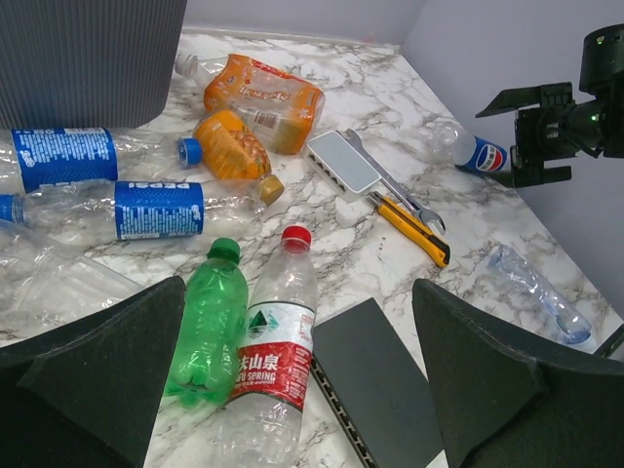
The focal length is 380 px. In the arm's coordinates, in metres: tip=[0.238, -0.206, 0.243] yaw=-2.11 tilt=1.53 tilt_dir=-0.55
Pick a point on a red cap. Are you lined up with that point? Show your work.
Red cap: at (299, 233)
Spot straight below the gripper: (210, 403)
Offset right in the picture ≈ 0.063 m
Offset up in the picture ≈ 0.175 m
Picture right, in the arm's axes = (cos(yaw), sin(yaw)) = (cos(-2.11), sin(-2.11)) = (-0.513, -0.858)
Picture up, in the arm's axes = (-sin(yaw), cos(yaw)) = (0.858, -0.513)
Move = offset right · picture right + offset up · picture up = 0.063 · (-0.513, -0.858) + 0.175 · (0.858, -0.513) = (0.118, -0.144) m
Goal = tip + move = (0.238, -0.206) + (0.118, -0.144) = (0.356, -0.350) m
Length of the move = √(0.118² + (-0.144)²) = 0.186 m
Lined up (within 0.02 m)? 0.186 ≥ 0.02, so no
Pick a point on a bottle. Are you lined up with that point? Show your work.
Bottle: at (205, 365)
Spot straight below the gripper: (210, 403)
Offset right in the picture ≈ -0.012 m
Offset up in the picture ≈ 0.020 m
Picture right, in the arm's axes = (cos(yaw), sin(yaw)) = (cos(-2.11), sin(-2.11)) = (-0.513, -0.858)
Picture up, in the arm's axes = (-sin(yaw), cos(yaw)) = (0.858, -0.513)
Move = offset right · picture right + offset up · picture up = -0.012 · (-0.513, -0.858) + 0.020 · (0.858, -0.513) = (0.023, 0.000) m
Goal = tip + move = (0.238, -0.206) + (0.023, 0.000) = (0.261, -0.206) m
Length of the move = √(0.023² + 0.000²) = 0.023 m
Lined up (within 0.02 m)? 0.023 ≥ 0.02, so no
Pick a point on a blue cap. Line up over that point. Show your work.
Blue cap: at (189, 148)
Spot straight below the gripper: (210, 403)
Offset right in the picture ≈ -0.068 m
Offset up in the picture ≈ 0.259 m
Picture right, in the arm's axes = (cos(yaw), sin(yaw)) = (cos(-2.11), sin(-2.11)) = (-0.513, -0.858)
Picture up, in the arm's axes = (-sin(yaw), cos(yaw)) = (0.858, -0.513)
Move = offset right · picture right + offset up · picture up = -0.068 · (-0.513, -0.858) + 0.259 · (0.858, -0.513) = (0.257, -0.075) m
Goal = tip + move = (0.238, -0.206) + (0.257, -0.075) = (0.495, -0.281) m
Length of the move = √(0.257² + (-0.075)²) = 0.268 m
Already lined up (within 0.02 m)? 0.268 ≥ 0.02, so no
